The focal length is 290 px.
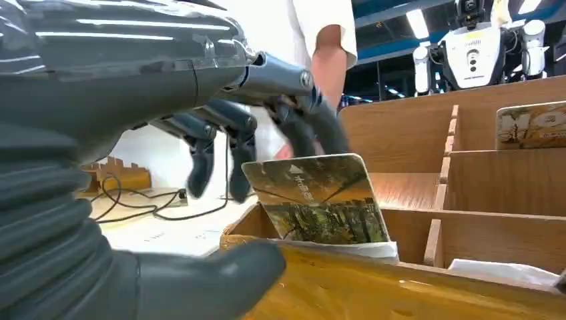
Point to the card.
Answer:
(316, 199)

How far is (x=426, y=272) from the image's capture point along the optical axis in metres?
0.095

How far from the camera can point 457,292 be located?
0.091m

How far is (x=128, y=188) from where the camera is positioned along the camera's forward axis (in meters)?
0.796

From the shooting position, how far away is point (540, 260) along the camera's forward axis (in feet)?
0.342

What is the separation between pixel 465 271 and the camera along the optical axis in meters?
0.096

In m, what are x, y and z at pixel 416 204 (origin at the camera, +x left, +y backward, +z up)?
(-0.091, -0.196, -0.029)

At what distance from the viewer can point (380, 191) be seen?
22.2 centimetres

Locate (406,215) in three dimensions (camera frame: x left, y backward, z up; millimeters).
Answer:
(-55, -128, -23)

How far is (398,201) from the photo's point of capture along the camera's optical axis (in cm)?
20.5

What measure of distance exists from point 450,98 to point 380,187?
0.084 meters

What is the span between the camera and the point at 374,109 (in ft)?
0.801
